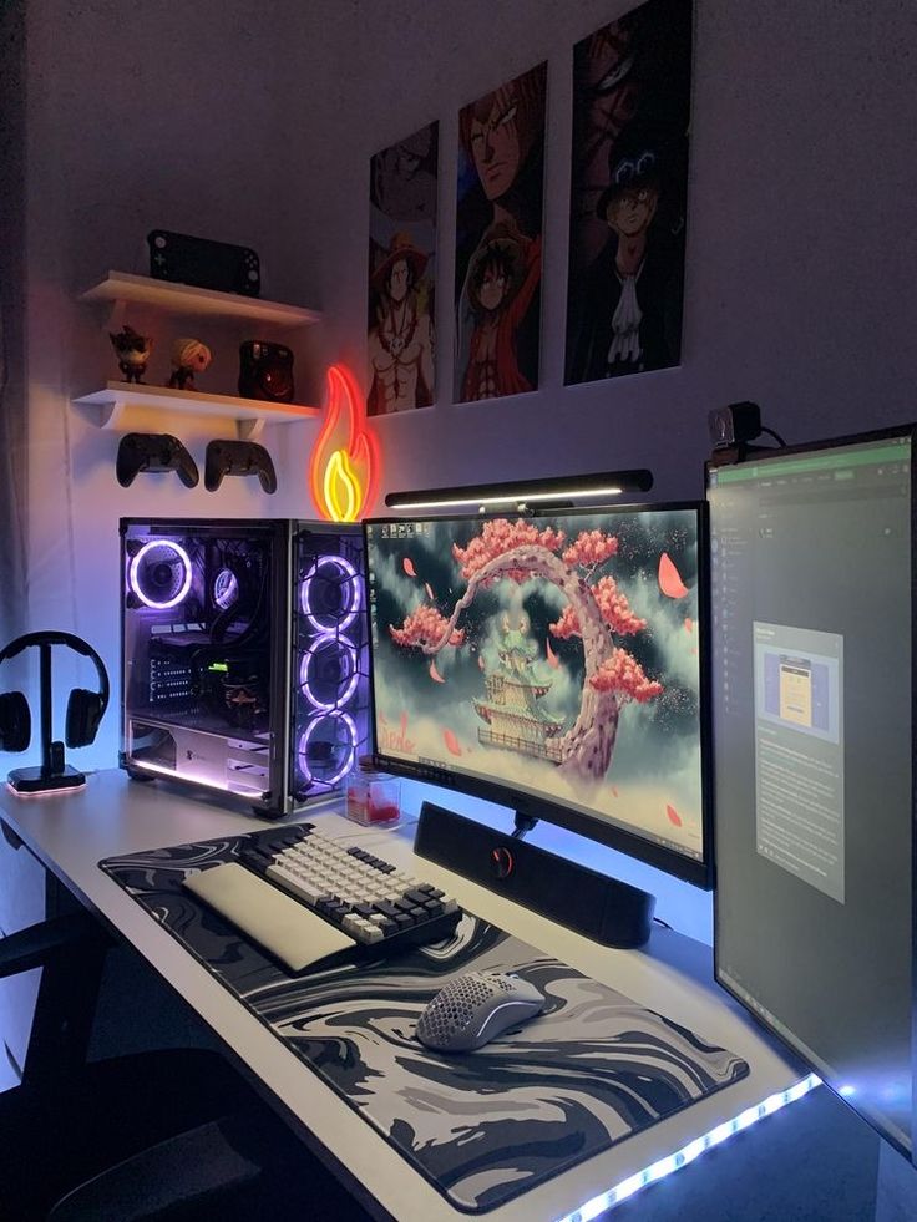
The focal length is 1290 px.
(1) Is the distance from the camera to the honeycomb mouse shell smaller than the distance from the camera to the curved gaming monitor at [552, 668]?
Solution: yep
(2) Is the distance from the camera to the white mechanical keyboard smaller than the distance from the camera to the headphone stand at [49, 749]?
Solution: yep
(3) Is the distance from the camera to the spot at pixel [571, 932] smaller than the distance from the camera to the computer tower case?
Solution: yep
